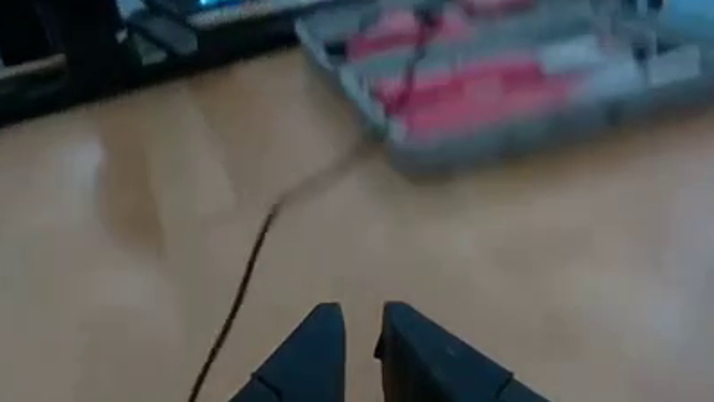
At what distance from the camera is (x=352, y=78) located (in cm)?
38.6

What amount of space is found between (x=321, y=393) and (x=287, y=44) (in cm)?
49.6

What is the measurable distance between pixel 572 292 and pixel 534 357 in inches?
1.50

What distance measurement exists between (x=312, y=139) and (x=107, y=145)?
154 mm

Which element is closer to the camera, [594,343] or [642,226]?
[594,343]

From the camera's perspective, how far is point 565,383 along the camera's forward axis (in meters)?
0.199

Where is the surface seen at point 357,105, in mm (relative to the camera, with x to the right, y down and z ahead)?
(0, -58, 364)

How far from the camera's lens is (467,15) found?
1.569 ft

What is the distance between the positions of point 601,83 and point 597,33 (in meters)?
0.092

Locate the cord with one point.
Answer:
(242, 291)

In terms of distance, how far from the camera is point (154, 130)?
0.418 meters

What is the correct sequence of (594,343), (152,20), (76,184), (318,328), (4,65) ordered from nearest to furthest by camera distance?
(318,328)
(594,343)
(76,184)
(152,20)
(4,65)

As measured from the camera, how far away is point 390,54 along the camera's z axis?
409 millimetres

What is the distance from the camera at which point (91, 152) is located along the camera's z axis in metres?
0.399

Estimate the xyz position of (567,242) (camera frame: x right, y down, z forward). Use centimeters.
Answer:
(8.9, 1.8, 26.0)

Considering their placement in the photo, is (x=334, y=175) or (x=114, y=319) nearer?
(x=114, y=319)

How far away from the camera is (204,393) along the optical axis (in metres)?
0.209

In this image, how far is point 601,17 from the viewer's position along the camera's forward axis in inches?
16.59
